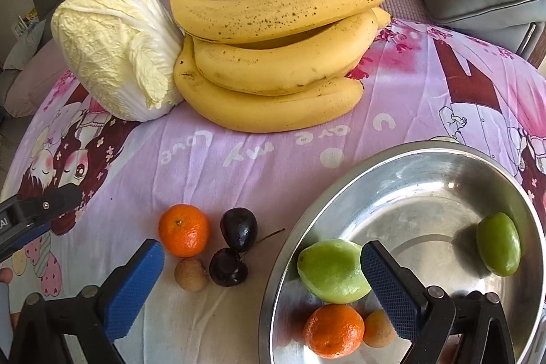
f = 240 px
will need to grip the dark plum-like fruit near column 237, row 224, how wide is it -> 2.5 centimeters
Kindly provide the distance between the tangerine near column 183, row 229 and the brown round fruit near column 190, row 274. -> 3.5 centimeters
Find the distance between the steel bowl near column 420, row 198 and the camera. -> 15.2 centimeters
